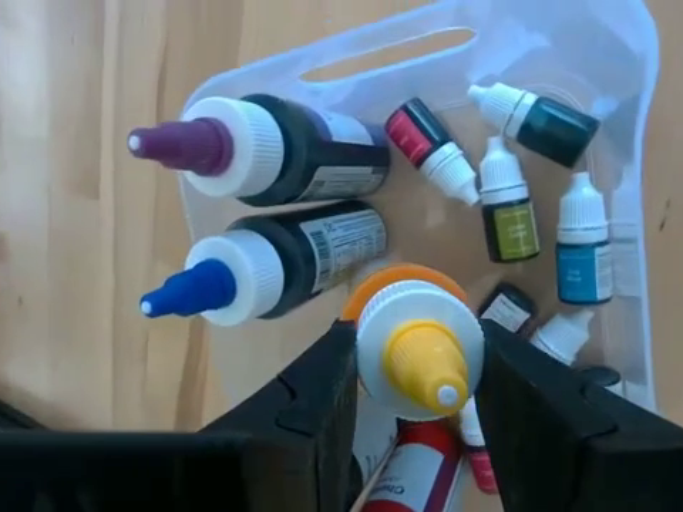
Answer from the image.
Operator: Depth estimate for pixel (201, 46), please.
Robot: Approx. 242 millimetres.
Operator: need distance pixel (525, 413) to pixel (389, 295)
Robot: Approx. 34 millimetres.
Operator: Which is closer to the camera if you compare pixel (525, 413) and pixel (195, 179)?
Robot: Pixel (525, 413).
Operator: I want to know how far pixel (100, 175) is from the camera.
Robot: Approx. 289 millimetres.
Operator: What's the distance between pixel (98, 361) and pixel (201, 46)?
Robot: Approx. 220 millimetres.
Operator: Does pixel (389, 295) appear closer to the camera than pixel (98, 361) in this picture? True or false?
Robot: True.
